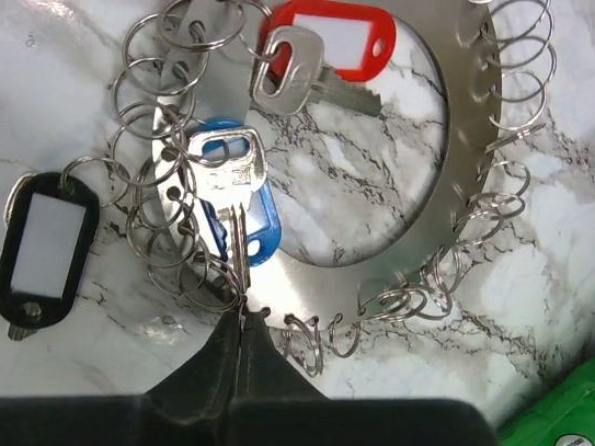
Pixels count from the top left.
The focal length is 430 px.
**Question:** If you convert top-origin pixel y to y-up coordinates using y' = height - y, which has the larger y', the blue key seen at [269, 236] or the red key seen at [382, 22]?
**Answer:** The red key.

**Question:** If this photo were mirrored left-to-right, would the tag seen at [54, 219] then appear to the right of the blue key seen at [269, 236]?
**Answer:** Yes.

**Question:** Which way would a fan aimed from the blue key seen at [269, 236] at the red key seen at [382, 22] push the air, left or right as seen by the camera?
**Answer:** Right.

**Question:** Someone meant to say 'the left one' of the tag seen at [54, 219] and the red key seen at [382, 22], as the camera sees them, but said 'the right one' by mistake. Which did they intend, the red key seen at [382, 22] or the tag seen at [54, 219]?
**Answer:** The tag.

